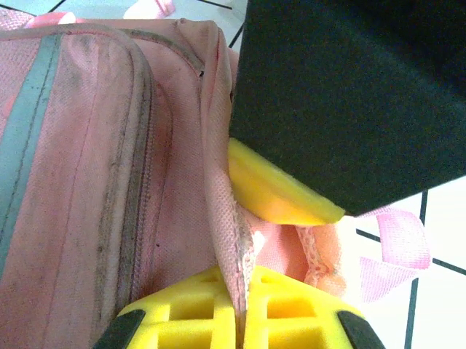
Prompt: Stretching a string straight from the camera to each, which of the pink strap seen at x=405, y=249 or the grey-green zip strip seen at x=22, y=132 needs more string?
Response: the pink strap

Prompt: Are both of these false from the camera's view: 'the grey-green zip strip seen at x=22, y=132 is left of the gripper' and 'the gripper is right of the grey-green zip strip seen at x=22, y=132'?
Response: no

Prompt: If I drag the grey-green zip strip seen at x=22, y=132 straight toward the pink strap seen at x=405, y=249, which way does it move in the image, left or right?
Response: right

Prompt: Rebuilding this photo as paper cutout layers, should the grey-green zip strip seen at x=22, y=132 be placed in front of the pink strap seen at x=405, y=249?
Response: yes

